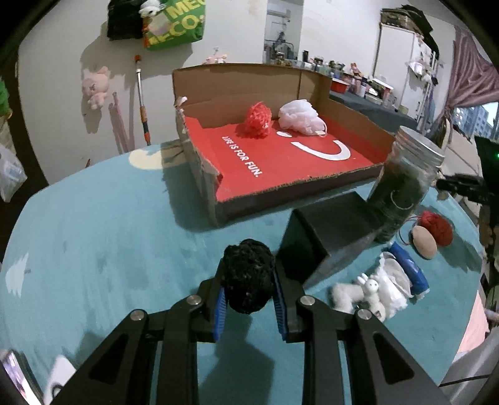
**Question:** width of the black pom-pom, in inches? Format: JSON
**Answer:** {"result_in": 1.1}

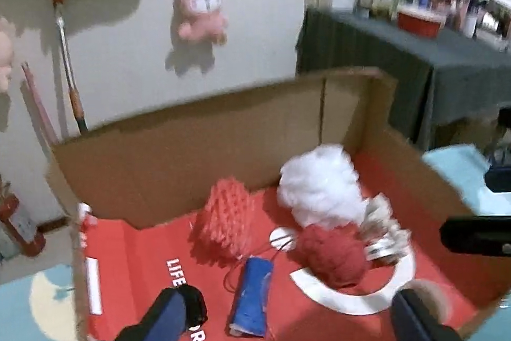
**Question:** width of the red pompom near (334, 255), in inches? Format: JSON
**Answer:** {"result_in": 2.3}

